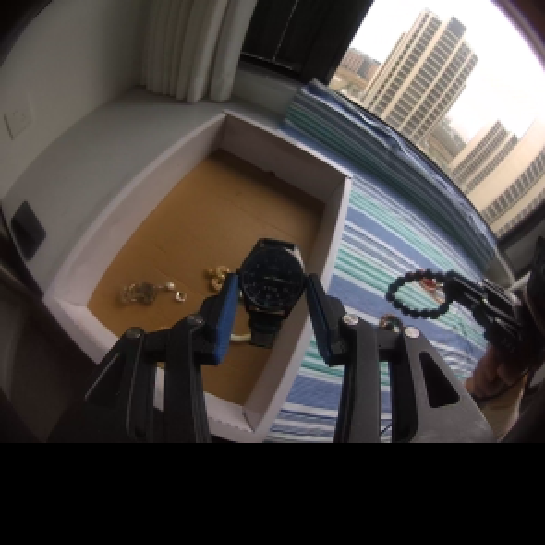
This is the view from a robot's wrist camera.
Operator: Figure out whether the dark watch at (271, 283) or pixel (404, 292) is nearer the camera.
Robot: dark watch at (271, 283)
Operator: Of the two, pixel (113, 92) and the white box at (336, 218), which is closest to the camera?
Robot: white box at (336, 218)
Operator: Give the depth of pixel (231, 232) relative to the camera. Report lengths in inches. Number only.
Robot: 14.6
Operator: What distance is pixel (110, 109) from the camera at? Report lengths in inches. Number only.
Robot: 17.6
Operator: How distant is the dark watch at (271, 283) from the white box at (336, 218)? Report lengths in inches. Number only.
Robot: 10.0
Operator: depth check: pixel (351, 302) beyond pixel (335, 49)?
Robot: no
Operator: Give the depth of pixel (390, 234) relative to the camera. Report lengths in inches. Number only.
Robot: 20.4
